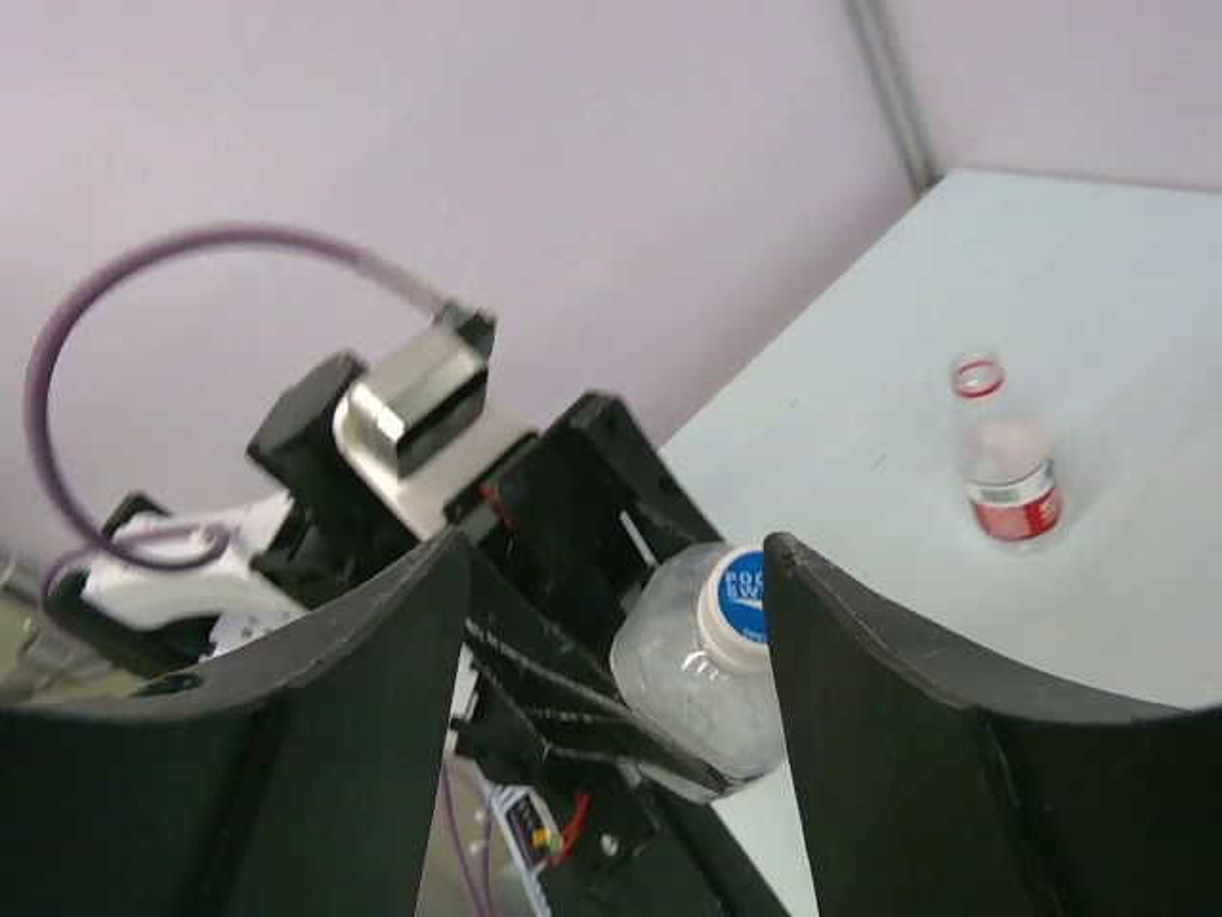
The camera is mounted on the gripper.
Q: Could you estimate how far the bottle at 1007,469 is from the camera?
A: 49.7 cm
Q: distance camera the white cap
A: 18.7 cm
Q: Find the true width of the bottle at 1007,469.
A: 5.9 cm
